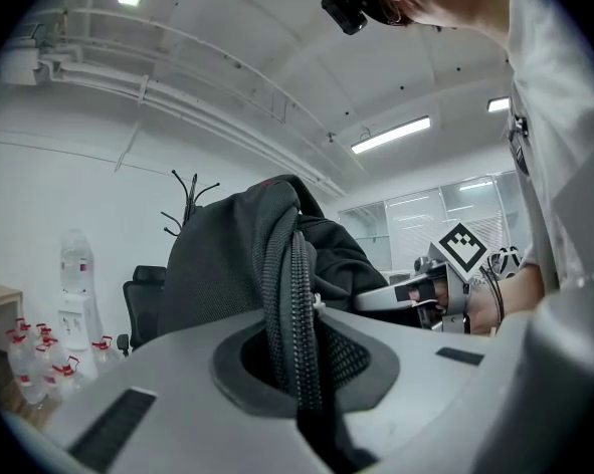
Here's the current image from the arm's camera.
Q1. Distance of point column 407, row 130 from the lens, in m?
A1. I'd estimate 1.526 meters.

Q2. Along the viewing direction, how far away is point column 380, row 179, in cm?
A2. The depth is 288.0 centimeters.

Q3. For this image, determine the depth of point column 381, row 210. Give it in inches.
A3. Roughly 117.8 inches.

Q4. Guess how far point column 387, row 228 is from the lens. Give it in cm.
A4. 278.7 centimeters.

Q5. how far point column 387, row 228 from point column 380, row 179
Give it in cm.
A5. I'd say 106.8 centimeters.

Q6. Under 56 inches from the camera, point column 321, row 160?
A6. No

